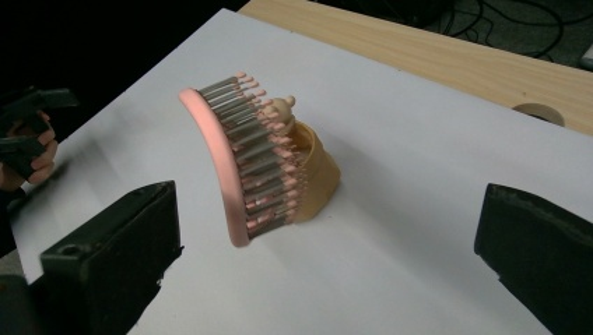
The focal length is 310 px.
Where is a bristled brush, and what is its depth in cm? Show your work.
Pixel: (256, 159)
Opposite edges: (216, 167), (290, 140)
Size in the image = √((290 − 216)² + (167 − 140)²) = 79 px
Real size ≈ 3.3 cm
Distance from the camera = focal length × real size ÷ size in the image = 310 × 3.3 ÷ 79 = 12.9 cm
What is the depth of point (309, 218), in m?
0.301
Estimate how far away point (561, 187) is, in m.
0.249
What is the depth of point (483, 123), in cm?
30.0
